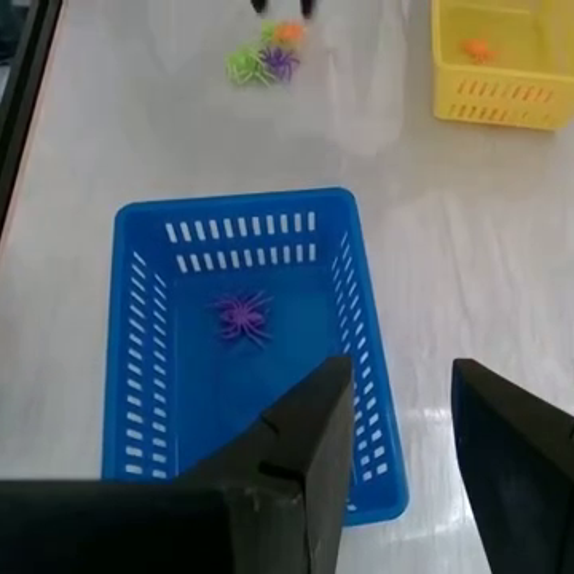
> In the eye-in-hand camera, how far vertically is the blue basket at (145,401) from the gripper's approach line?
down: 7.2 cm
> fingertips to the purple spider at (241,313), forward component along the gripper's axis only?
around 16.0 cm
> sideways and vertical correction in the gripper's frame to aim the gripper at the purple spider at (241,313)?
left: 7.5 cm, down: 5.5 cm
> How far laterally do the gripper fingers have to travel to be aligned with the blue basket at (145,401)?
left: 10.7 cm
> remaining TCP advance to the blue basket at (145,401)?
around 10.2 cm
